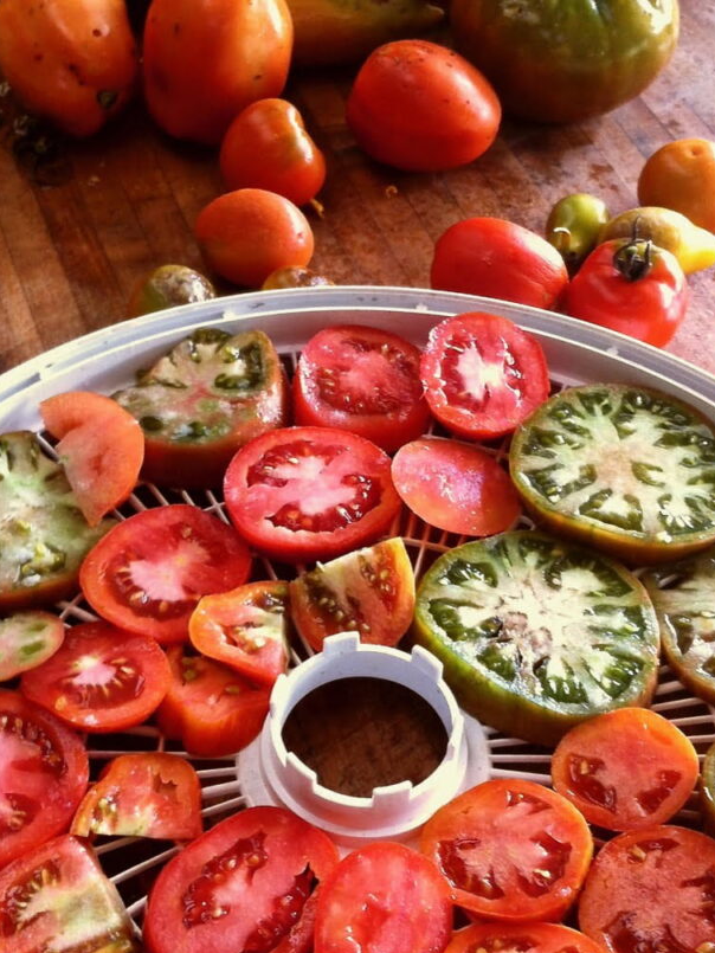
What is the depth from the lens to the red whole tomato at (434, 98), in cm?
60.0
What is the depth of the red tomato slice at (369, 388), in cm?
46.8
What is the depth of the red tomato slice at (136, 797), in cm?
39.2
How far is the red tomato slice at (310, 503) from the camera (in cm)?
43.9
